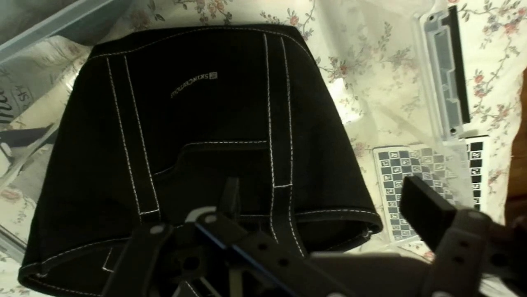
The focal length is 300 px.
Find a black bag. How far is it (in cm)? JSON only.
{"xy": [200, 108], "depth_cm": 36.6}
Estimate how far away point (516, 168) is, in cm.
158.5
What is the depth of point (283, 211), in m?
0.315
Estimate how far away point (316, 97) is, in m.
0.378
